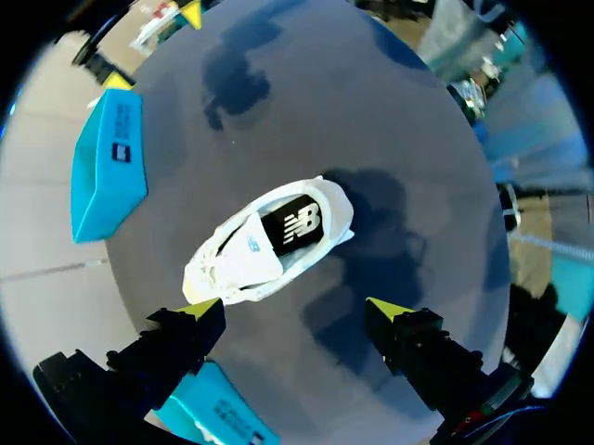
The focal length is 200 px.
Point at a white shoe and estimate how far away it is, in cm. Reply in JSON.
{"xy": [288, 229], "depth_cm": 24.2}
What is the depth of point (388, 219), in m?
0.253
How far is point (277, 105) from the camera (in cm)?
27.8
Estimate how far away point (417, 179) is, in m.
0.240
